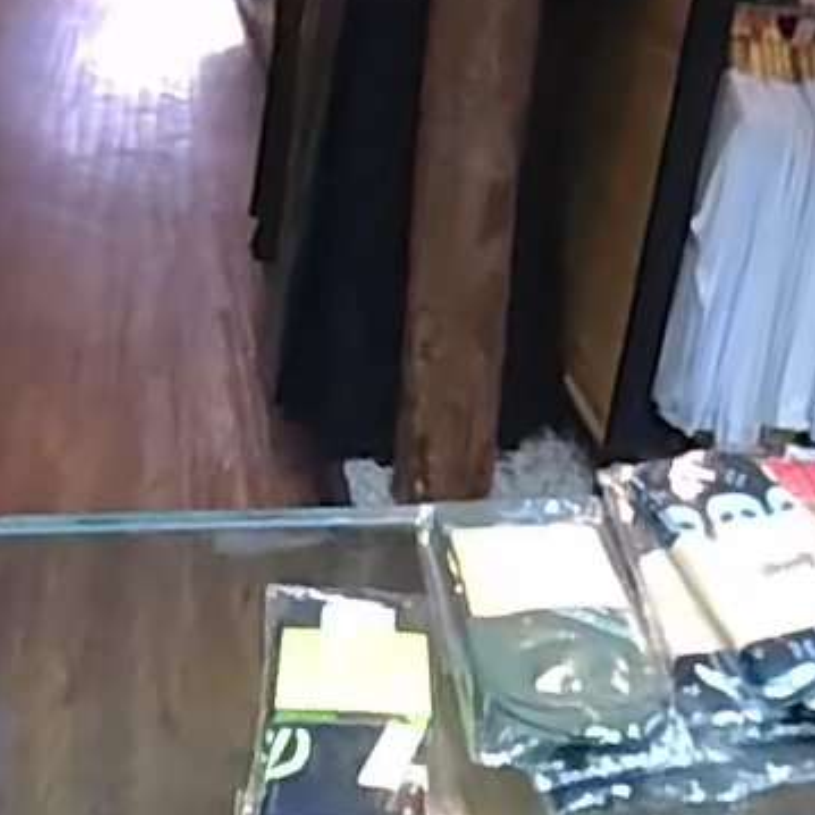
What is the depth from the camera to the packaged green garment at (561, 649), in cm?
71.2
